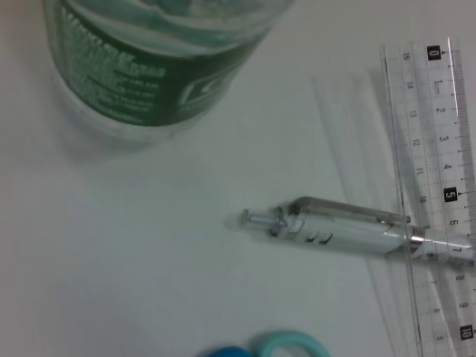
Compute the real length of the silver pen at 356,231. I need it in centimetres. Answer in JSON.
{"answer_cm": 8.6}
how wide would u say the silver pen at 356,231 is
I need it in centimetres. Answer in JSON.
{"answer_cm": 1.7}
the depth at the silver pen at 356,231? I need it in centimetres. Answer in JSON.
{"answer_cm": 19.4}
